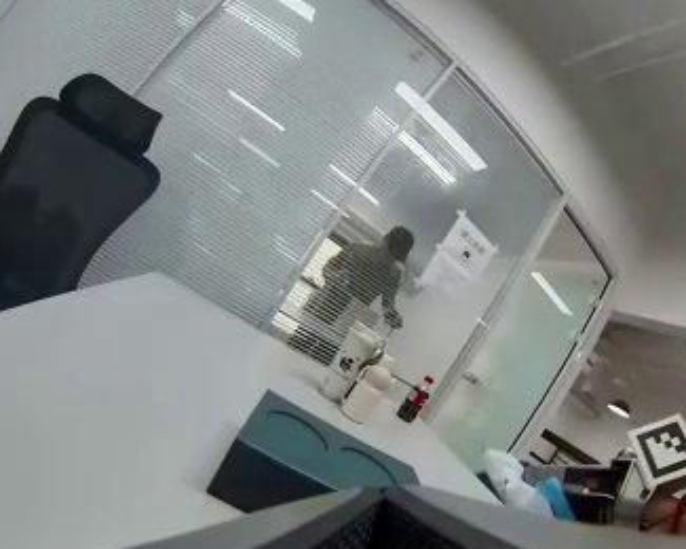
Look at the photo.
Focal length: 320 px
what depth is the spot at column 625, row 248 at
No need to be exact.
In camera coordinates, the spot at column 625, row 248 has a depth of 207 centimeters.
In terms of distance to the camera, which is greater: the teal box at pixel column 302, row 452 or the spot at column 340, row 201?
Comparing the spot at column 340, row 201 and the teal box at pixel column 302, row 452, the more distant object is the spot at column 340, row 201.
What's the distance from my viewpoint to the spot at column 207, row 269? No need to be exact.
The camera is separated from the spot at column 207, row 269 by 139 centimeters.
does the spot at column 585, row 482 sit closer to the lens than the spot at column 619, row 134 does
yes
